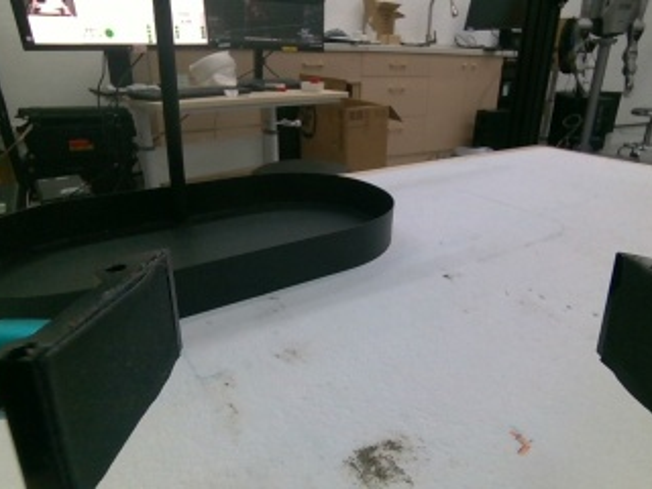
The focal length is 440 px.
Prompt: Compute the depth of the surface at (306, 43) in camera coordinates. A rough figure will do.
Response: Approximately 1.9m.

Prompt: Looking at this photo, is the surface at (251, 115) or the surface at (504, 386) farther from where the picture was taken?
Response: the surface at (251, 115)

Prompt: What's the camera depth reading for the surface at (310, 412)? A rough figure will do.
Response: Approximately 0.2m.

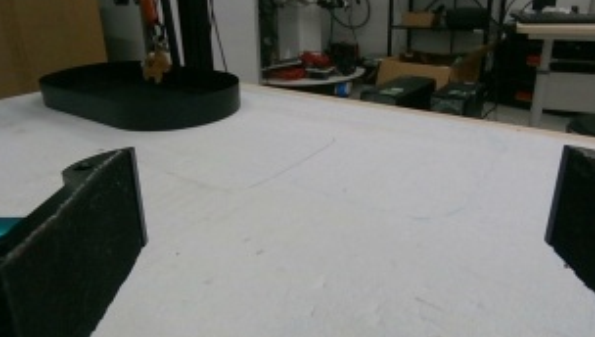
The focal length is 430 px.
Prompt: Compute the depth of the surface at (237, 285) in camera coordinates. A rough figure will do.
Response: Approximately 0.2m.

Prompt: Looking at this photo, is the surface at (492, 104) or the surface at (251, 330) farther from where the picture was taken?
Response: the surface at (492, 104)

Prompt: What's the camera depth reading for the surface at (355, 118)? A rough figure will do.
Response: Approximately 0.4m.

